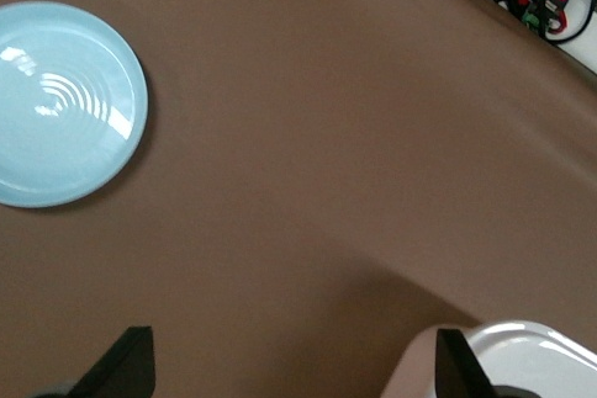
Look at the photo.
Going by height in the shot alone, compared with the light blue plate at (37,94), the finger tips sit lower.
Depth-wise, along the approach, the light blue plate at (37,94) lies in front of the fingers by 279 mm.
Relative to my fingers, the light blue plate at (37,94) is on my left.
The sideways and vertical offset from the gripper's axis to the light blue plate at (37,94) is 252 mm left and 111 mm up.
